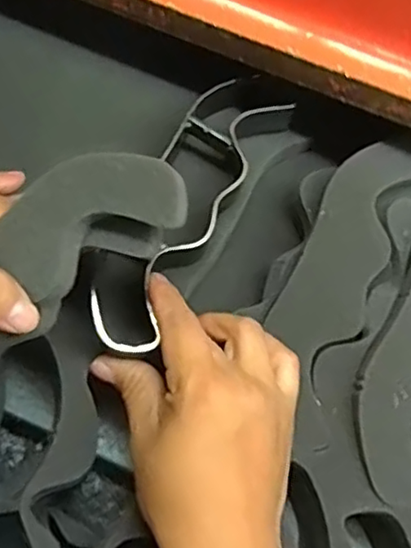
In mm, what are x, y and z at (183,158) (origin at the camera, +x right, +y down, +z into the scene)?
(-15, -78, 412)

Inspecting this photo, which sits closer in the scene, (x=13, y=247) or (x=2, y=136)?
(x=13, y=247)

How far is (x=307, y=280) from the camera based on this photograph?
38.3cm

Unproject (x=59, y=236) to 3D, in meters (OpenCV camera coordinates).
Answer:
(-0.070, -0.019, 0.295)

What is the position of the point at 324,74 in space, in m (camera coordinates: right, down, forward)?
(0.072, -0.121, 0.364)

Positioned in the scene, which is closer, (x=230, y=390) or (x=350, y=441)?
(x=230, y=390)

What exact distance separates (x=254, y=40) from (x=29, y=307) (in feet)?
0.663

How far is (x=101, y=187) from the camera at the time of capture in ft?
0.941

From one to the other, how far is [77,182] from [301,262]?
0.155 meters

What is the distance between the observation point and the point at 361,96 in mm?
367

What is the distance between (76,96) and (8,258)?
0.639ft

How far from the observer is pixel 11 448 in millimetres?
428

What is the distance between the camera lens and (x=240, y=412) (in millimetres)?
300

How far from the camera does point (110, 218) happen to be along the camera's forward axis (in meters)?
0.300

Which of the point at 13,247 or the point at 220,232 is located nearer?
the point at 13,247

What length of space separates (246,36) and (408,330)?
0.647 ft

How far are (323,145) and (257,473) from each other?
0.779ft

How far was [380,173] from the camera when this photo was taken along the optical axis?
1.287 feet

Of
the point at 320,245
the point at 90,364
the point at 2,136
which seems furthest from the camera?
the point at 2,136

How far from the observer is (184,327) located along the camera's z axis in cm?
31.9

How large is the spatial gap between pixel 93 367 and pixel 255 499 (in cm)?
10.9

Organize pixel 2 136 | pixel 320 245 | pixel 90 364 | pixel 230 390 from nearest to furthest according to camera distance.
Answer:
pixel 230 390
pixel 90 364
pixel 320 245
pixel 2 136

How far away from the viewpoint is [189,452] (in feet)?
0.964
